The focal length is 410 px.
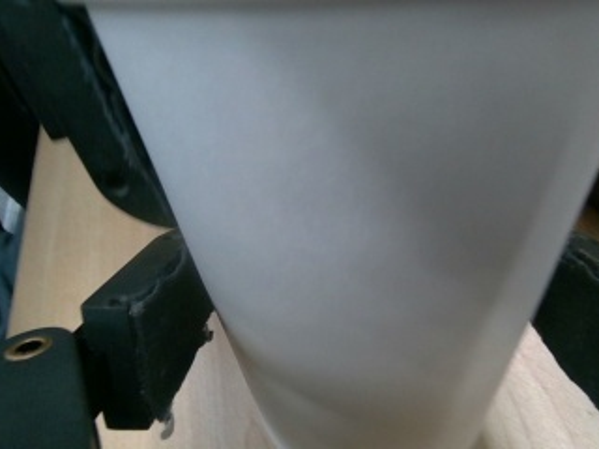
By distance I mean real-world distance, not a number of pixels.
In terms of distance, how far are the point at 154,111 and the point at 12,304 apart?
243 mm

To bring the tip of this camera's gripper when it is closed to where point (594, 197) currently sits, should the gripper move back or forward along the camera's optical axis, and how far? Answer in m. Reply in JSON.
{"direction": "forward", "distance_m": 0.053}

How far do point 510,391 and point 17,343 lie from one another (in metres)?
0.152

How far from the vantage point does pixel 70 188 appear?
0.275m

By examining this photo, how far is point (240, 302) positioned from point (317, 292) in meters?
0.016

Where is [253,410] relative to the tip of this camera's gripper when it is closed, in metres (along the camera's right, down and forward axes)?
(-0.037, 0.071, 0.059)

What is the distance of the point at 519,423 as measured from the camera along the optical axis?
139 millimetres

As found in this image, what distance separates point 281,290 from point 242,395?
129 millimetres

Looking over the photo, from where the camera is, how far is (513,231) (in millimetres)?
53

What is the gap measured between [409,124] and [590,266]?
0.174 ft

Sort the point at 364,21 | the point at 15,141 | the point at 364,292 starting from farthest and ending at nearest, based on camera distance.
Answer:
the point at 15,141 > the point at 364,292 > the point at 364,21

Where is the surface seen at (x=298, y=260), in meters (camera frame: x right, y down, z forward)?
(0.000, 0.005, 0.059)

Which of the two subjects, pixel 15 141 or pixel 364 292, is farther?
pixel 15 141

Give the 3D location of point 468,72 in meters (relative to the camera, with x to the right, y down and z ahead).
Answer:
(0.017, -0.015, 0.039)

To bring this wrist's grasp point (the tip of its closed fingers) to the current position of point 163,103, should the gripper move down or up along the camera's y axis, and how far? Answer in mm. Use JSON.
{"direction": "up", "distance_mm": 21}

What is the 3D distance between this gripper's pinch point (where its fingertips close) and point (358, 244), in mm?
57

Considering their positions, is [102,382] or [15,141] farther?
[15,141]

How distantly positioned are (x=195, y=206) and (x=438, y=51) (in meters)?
0.038

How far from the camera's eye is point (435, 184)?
1.87 inches

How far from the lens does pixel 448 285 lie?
5.9cm

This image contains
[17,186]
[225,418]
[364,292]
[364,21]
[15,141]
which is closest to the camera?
[364,21]

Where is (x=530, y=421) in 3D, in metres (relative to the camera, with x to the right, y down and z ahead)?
(0.083, 0.071, 0.139)

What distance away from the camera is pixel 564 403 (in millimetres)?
138

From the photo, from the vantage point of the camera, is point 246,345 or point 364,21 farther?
point 246,345

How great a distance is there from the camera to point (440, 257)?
0.181 feet

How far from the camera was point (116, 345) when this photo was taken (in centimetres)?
6.8

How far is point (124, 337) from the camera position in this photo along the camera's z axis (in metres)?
0.067
